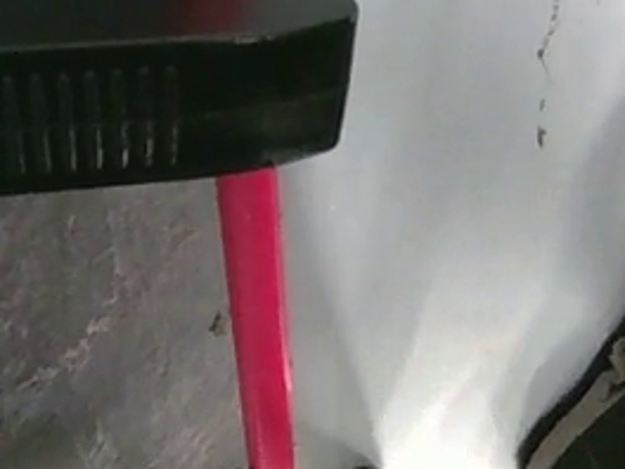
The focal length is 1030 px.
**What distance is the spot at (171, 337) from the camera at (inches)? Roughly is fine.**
Close to 6 in.

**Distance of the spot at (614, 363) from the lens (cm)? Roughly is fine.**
14 cm or so.

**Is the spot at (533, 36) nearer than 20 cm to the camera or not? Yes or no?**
Yes

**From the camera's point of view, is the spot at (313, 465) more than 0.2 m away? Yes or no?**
No

